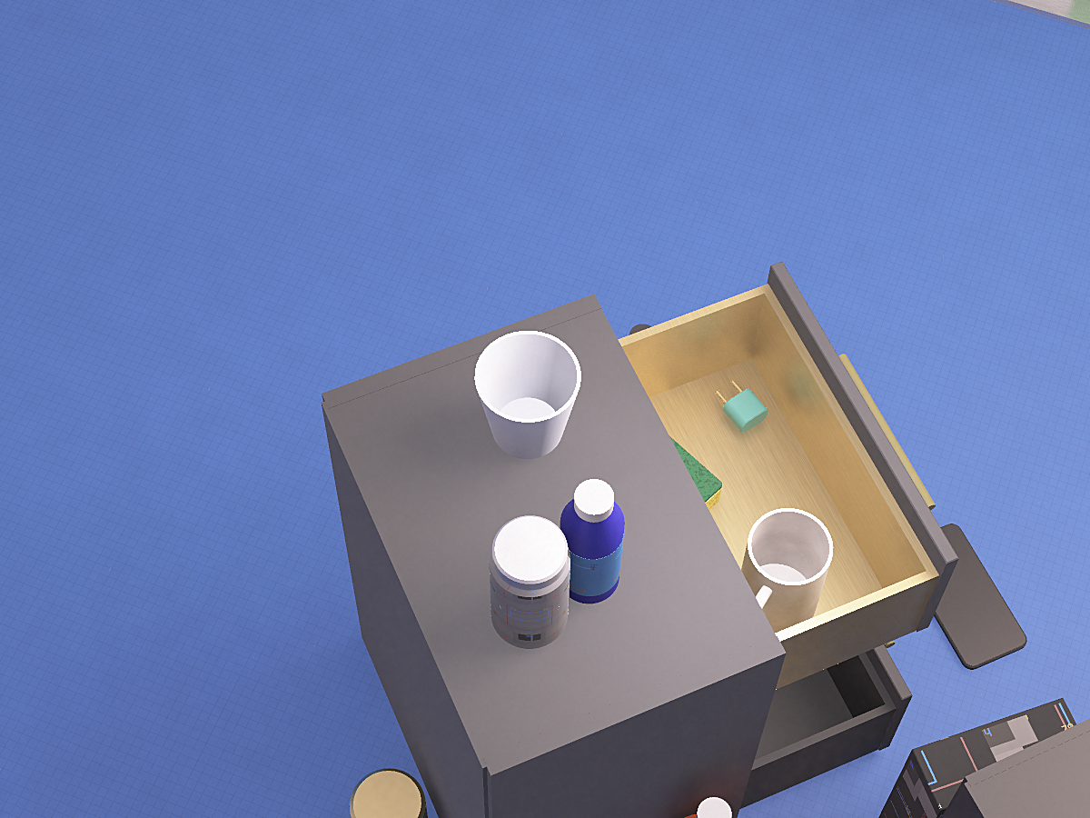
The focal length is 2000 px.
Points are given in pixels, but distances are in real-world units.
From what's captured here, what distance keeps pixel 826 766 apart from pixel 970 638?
23.0cm

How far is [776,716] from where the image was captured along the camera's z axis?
208.6 centimetres

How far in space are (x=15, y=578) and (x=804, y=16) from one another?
3.966 ft

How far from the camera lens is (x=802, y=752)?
1.959 metres

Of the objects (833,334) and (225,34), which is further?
(225,34)

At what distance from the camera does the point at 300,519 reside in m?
2.214

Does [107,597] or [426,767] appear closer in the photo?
[426,767]

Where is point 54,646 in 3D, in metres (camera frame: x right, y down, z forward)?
(-0.523, 0.253, 2.137)

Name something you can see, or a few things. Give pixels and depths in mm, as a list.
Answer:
- phone (976, 610): 2160 mm
- charger (743, 408): 1868 mm

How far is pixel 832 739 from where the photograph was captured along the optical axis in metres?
1.966

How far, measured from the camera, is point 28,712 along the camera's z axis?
2100mm

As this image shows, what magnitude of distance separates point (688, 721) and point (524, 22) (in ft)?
3.954

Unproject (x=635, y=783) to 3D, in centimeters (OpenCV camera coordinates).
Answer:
(7.8, 32.2, 172.0)

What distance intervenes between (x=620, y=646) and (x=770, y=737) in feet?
1.736

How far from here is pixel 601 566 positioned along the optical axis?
155.7cm

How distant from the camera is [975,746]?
187.5cm

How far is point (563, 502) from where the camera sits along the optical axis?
166.1cm

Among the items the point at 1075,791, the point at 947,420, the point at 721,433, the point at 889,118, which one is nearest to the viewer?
the point at 1075,791
